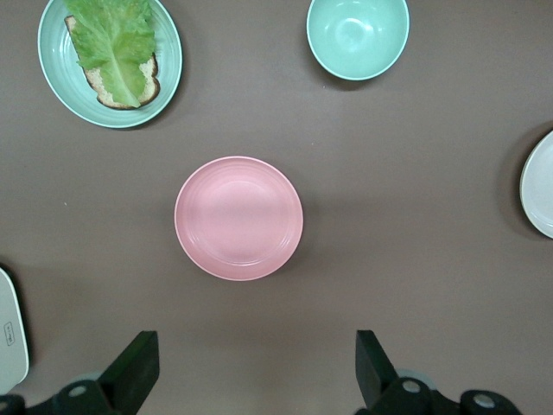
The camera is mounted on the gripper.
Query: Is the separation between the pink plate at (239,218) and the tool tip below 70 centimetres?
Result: yes
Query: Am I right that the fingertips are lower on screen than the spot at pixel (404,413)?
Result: no
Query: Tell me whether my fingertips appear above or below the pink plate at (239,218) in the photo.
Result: below
